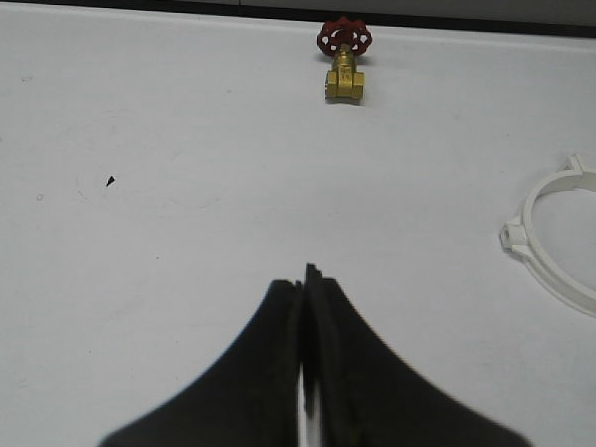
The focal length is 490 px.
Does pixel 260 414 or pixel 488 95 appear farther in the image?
pixel 488 95

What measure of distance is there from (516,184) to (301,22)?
28.3cm

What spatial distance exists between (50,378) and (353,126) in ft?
0.99

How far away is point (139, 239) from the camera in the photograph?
14.29 inches

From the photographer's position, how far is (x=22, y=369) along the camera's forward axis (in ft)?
1.01

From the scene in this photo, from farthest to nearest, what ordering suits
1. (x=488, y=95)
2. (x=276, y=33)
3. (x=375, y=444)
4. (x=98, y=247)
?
(x=276, y=33) → (x=488, y=95) → (x=98, y=247) → (x=375, y=444)

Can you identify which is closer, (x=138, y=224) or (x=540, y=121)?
(x=138, y=224)

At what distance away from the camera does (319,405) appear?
87mm

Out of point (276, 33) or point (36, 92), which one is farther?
point (276, 33)

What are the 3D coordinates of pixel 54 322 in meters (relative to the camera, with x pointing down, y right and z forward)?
(0.064, -0.158, 0.325)

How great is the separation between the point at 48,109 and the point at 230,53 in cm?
17.7

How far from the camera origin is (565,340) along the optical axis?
33.5 centimetres

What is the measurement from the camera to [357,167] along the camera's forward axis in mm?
413

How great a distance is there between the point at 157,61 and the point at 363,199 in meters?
0.25

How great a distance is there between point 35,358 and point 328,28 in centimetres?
36.3

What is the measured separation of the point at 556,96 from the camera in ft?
1.56

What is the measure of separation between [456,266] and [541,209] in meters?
0.10

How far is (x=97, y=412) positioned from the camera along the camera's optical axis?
0.973 feet

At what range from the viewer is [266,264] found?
0.36m

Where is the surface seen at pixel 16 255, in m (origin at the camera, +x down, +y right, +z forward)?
(0.022, -0.198, 0.351)

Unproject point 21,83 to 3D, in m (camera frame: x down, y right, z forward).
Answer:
(-0.128, -0.253, 0.449)

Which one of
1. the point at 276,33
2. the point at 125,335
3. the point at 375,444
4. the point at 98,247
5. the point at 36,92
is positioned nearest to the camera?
the point at 375,444

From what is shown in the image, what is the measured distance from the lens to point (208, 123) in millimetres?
433
